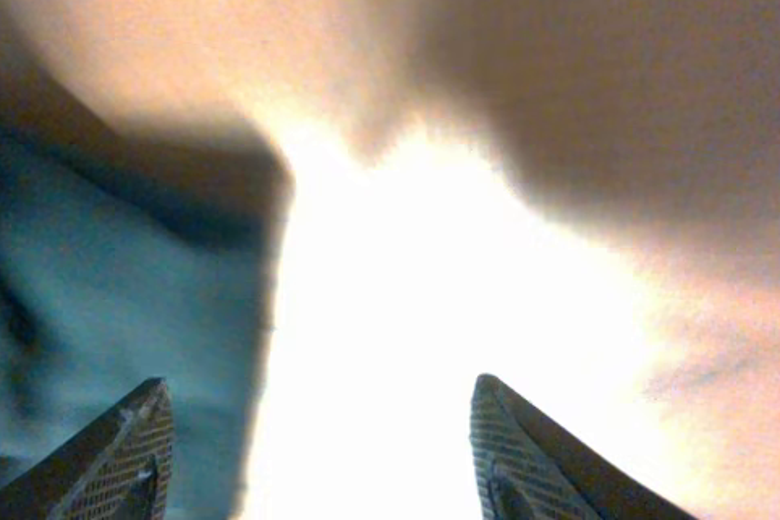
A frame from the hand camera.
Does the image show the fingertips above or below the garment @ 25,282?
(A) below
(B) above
A
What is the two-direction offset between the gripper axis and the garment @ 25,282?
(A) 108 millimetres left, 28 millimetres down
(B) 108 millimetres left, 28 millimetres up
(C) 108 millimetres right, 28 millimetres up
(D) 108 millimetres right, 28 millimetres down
A
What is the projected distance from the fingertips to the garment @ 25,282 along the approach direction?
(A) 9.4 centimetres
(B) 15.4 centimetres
A
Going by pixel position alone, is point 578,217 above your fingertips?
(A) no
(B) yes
B
